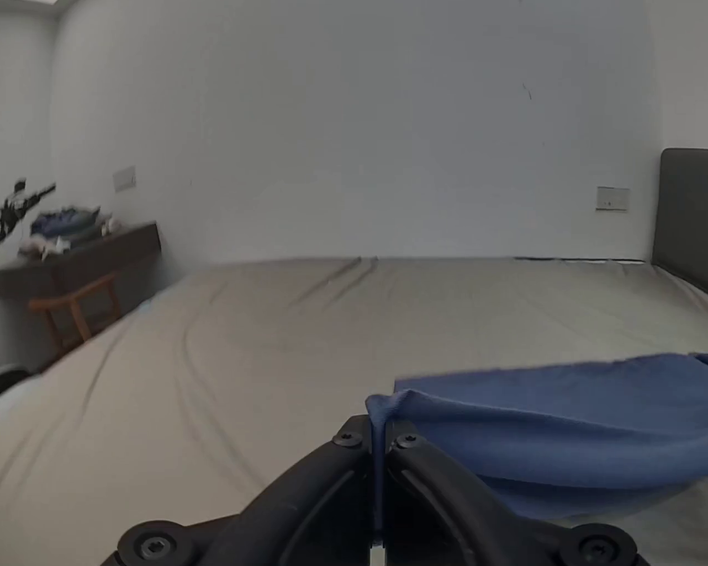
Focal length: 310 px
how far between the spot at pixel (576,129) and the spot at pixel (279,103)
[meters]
1.119 meters

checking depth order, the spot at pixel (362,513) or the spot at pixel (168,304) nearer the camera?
The spot at pixel (362,513)

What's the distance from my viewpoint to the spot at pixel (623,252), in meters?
0.996 meters

